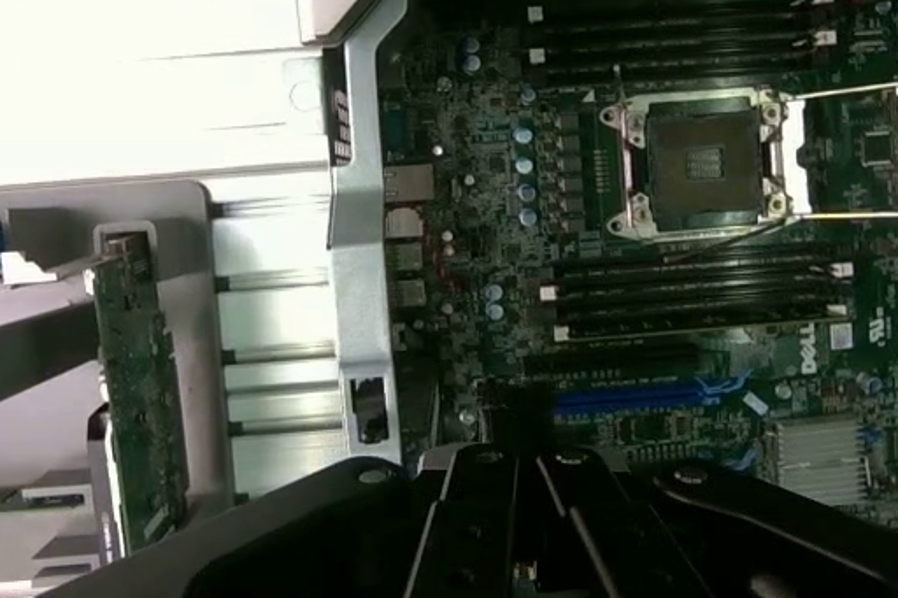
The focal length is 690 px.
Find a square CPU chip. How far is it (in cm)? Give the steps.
Position in the image: (705, 153)
Opposite edges: (650, 167), (760, 162)
Apparent size = √((760 - 650)² + (167 - 162)²) = 110 px
Actual size ≈ 5.7 cm
Depth = focal length · actual size / apparent size = 690 · 5.7 / 110 = 35.8 cm
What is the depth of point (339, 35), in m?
0.213
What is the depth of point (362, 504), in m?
0.094
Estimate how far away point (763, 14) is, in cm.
34.9
